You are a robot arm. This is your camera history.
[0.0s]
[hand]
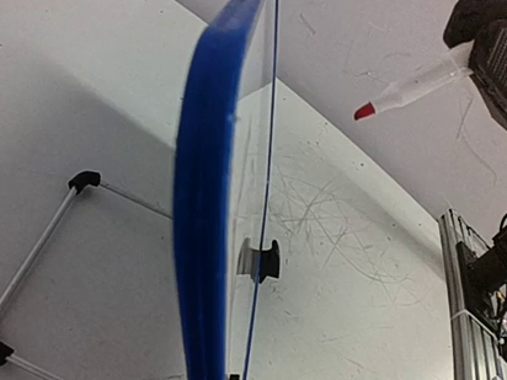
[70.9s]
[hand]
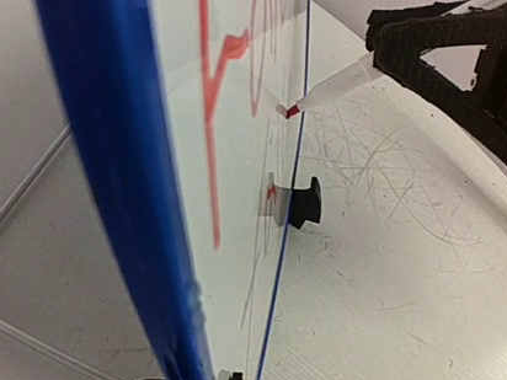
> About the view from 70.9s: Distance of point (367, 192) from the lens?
36.9 centimeters
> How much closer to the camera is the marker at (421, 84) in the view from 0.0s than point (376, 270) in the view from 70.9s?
18.8 centimeters
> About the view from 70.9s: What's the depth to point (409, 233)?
36.4 centimeters
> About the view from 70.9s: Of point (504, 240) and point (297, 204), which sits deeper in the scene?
Point (504, 240)
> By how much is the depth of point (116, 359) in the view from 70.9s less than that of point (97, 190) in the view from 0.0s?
12.4 centimeters
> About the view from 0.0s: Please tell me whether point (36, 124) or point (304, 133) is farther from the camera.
Point (304, 133)
